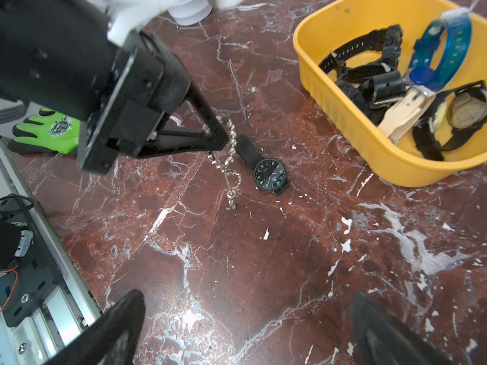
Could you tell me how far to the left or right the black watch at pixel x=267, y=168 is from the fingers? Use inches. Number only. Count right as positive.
1.0
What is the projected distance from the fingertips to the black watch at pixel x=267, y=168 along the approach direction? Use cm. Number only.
17.6
